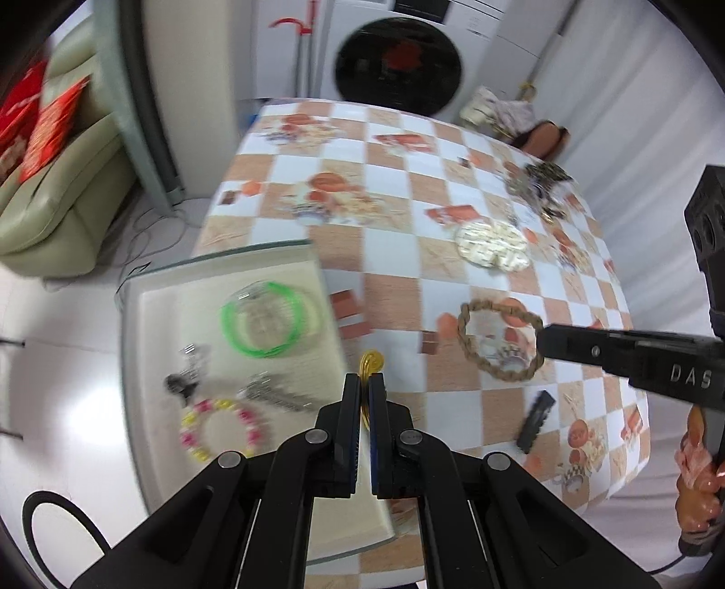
Q1. Tell me the distance from the viewpoint to point [514, 344]. Answer in meters.
A1. 0.313 meters.

Q2. How far is point [159, 286] from me, looking through this camera, in meters?
A2. 0.244 meters.

Q3. What is the distance between point [558, 268] and the tray near [136, 326], measured point to point, in meters?
A3. 0.601 meters.

Q4. Now determine: point [274, 407] or point [401, 144], which is farther from the camera?
A4. Point [401, 144].

Q5. Range to the tray near [136, 326], in meters?
A5. 0.221 meters.

